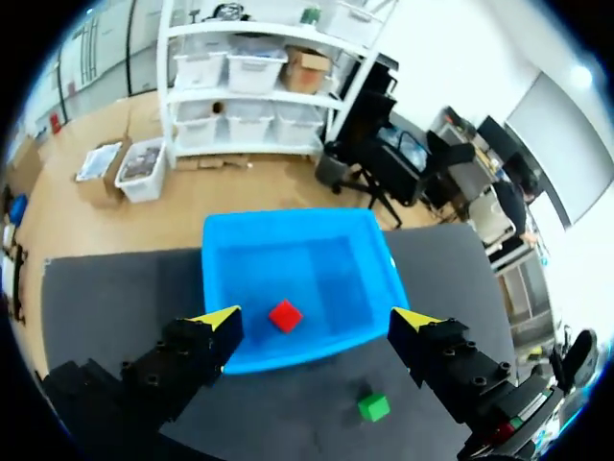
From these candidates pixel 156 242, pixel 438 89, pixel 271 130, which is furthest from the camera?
pixel 438 89

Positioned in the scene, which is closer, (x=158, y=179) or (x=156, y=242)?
(x=156, y=242)

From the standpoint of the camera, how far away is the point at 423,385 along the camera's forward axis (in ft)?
0.794

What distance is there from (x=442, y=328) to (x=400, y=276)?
294mm

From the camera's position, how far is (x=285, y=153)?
1.325m

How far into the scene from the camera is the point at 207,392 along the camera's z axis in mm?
163

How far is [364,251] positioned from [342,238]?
0.048 m

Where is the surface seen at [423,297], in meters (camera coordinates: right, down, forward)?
(0.206, 0.119, 0.335)

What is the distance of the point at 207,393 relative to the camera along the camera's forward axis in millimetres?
162

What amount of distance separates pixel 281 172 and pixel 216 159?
18.43 inches

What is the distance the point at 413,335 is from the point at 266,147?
4.498ft

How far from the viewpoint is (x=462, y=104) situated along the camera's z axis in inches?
60.24

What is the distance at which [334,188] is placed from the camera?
138.7cm

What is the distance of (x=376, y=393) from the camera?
0.221 m

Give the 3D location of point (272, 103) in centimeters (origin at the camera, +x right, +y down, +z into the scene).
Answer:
(-29.2, -89.9, 115.2)

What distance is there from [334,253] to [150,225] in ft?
3.688

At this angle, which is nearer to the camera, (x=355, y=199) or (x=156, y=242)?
(x=156, y=242)

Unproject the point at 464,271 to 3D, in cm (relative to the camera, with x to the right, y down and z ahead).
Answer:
(38.7, 9.4, 41.6)

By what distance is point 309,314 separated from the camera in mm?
257

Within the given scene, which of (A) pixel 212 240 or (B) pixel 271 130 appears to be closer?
(A) pixel 212 240

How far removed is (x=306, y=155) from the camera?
1520 millimetres

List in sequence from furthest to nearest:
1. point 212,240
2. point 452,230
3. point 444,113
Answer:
point 444,113, point 452,230, point 212,240

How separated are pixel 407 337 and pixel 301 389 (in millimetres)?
203
